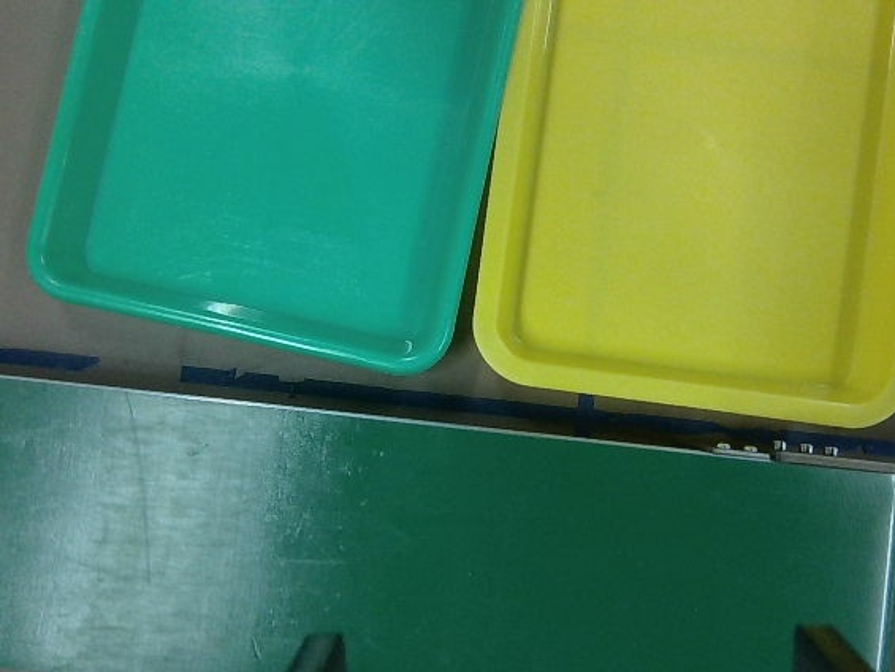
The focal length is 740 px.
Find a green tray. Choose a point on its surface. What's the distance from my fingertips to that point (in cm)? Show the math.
Where the fingertips would meet: pixel (564, 645), depth: about 16.0 cm
Green tray: pixel (265, 170), depth: about 44.7 cm
Ahead = object depth - fingertip depth = 44.7 - 16.0 = 28.7 cm
Right of the fingertips: about -16.0 cm
Down from the fingertips: about -18.5 cm
Straight-line distance = sqrt(ahead^2 + right^2 + down^2) = sqrt(28.7^2 + (-16.0)^2 + (-18.5)^2) = 37.7 cm
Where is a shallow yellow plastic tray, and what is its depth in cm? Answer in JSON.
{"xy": [716, 167], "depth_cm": 45.6}
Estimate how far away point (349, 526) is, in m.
0.383
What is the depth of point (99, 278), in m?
0.439
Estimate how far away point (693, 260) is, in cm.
45.6
